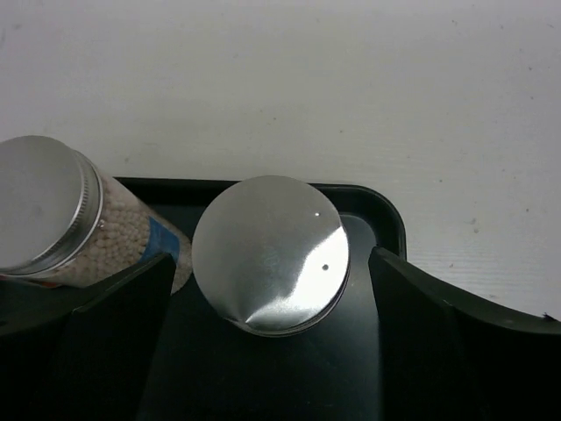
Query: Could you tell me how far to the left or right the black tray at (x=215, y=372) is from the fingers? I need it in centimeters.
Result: Looks like 4 cm left.
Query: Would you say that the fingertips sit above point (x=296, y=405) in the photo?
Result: Yes.
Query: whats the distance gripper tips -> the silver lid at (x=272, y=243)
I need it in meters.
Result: 0.03 m away.
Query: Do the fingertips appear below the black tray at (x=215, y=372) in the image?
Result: No.
